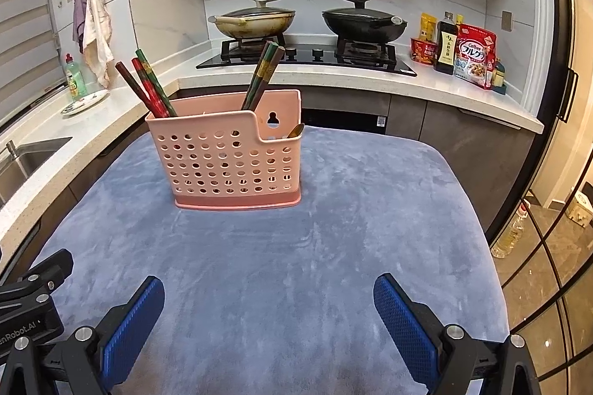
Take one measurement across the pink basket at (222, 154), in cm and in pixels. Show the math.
True size: about 15.8 cm
Edge pixels: (221, 94), (230, 209)
Apparent size = sqrt((230 - 221)^2 + (209 - 94)^2) = 115 px
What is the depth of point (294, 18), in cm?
100.5
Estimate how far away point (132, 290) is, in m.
0.270
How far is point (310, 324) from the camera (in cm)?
23.9
